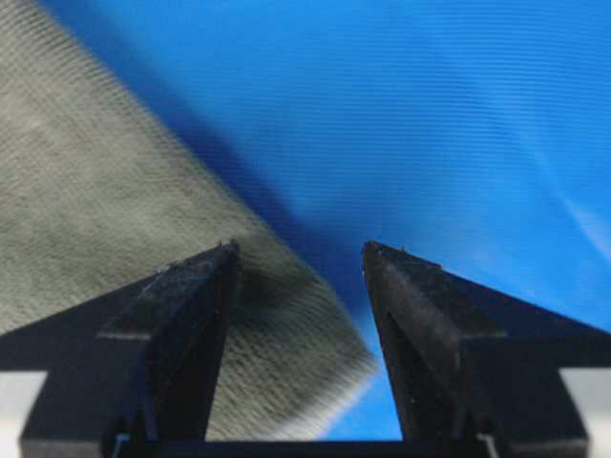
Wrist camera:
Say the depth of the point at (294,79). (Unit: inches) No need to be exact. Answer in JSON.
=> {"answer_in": 7}
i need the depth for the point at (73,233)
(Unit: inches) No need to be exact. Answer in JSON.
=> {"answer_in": 6}
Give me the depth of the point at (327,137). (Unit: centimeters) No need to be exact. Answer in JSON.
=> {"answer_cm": 18}
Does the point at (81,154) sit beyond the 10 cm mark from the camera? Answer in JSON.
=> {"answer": true}
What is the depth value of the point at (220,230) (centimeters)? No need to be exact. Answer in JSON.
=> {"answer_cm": 17}
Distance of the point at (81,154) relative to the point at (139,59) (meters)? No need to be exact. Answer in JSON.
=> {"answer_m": 0.03}
